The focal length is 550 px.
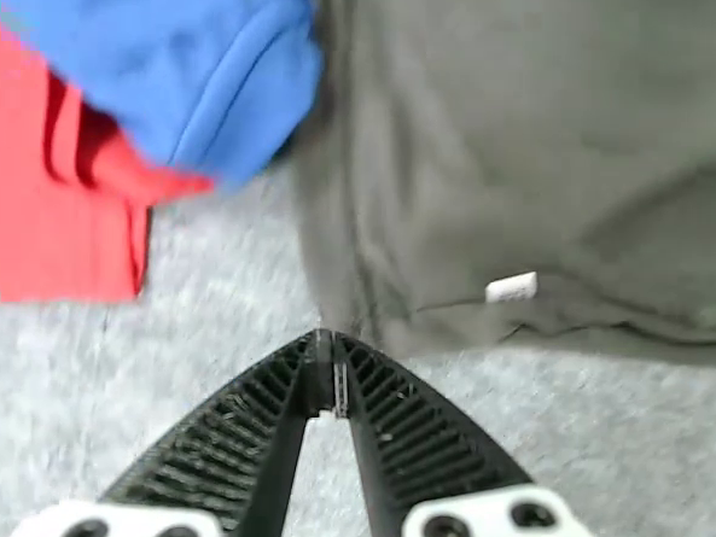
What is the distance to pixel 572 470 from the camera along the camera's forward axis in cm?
20.6

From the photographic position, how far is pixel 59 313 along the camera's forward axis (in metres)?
0.21

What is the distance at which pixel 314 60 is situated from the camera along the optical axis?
16.7 centimetres

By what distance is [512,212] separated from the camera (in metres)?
0.20

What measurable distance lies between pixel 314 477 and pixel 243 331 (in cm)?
6.2

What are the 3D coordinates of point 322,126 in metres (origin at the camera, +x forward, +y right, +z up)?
(0.195, -0.013, 0.051)

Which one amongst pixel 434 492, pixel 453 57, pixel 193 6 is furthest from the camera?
pixel 453 57

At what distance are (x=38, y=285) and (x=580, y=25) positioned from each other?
0.21 metres

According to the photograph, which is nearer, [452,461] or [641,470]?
[452,461]

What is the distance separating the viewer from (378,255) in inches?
7.66

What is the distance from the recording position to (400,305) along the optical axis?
0.20 m

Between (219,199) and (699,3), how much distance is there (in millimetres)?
182

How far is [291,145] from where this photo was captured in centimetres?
19.6

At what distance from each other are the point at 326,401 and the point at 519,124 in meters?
0.13

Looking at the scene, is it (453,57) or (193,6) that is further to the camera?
(453,57)

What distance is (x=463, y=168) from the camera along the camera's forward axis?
19.4cm

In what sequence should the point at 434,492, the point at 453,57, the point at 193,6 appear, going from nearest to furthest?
the point at 434,492
the point at 193,6
the point at 453,57

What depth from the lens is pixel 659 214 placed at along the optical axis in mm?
195

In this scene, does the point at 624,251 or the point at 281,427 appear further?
the point at 624,251

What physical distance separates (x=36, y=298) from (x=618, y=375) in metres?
0.21

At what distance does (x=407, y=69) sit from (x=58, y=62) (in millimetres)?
109

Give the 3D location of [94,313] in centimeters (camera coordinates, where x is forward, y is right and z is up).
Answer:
(20.5, -9.8, -1.7)

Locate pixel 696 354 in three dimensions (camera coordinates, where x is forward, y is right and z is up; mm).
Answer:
(200, 122, -31)
